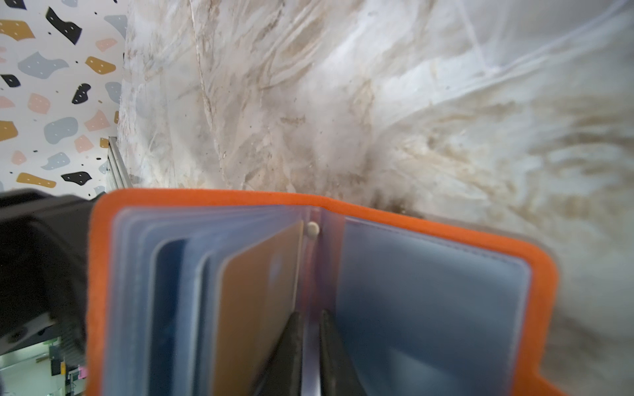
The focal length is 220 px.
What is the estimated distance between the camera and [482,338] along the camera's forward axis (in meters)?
0.062

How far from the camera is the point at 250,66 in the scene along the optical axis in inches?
5.44

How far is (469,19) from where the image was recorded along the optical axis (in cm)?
6.5

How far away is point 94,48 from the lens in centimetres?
40.6

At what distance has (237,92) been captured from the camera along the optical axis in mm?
147

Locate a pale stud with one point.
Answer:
[312,228]

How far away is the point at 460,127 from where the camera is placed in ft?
0.219

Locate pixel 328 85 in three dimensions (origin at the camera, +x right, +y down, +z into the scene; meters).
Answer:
(0.006, -0.046, 0.099)

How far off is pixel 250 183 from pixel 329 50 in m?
0.080

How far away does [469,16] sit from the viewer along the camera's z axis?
65mm

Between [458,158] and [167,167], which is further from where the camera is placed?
[167,167]

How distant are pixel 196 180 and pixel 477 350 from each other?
201mm

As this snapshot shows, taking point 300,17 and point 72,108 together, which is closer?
point 300,17

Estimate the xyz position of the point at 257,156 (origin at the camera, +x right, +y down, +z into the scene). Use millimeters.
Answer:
(-33, -22, 133)

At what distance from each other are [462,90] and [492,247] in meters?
0.043

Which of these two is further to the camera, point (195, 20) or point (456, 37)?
point (195, 20)

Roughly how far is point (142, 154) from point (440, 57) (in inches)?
14.18

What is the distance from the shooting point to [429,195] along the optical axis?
0.072 meters
